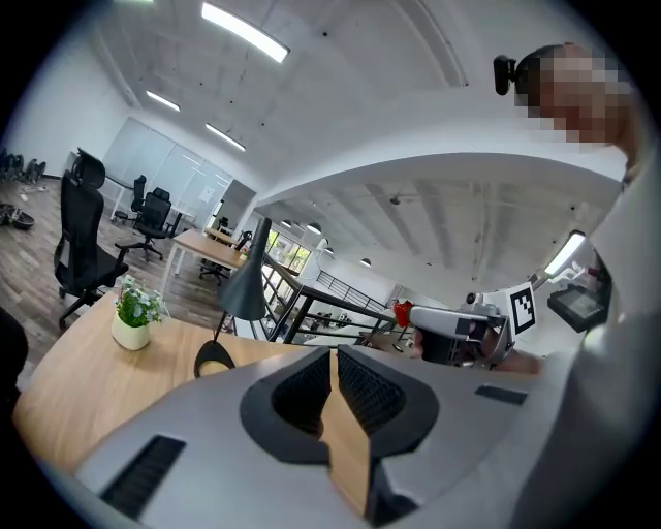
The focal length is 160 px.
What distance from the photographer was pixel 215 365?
403mm

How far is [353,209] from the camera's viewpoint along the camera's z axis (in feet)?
15.583

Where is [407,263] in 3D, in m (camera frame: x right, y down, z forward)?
(2.999, -0.076, 5.918)

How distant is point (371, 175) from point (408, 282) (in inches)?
214.11

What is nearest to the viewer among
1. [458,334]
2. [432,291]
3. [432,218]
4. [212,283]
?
[458,334]

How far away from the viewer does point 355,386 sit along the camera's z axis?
0.260 ft

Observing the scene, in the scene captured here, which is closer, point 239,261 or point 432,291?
point 239,261

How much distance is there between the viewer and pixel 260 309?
385 millimetres

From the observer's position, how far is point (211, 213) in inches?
151.56

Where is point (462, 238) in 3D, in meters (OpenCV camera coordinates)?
(3.161, -0.680, 3.140)

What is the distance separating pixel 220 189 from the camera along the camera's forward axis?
150.08 inches

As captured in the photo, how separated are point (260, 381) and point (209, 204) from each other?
18.077ft

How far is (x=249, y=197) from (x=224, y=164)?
133.1cm

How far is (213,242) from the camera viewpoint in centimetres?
199.6

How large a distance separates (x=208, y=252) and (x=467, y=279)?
6.987 m

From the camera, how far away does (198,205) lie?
11.580 feet

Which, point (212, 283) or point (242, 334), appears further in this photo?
point (212, 283)

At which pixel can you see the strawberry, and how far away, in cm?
(402, 312), 18.1 cm
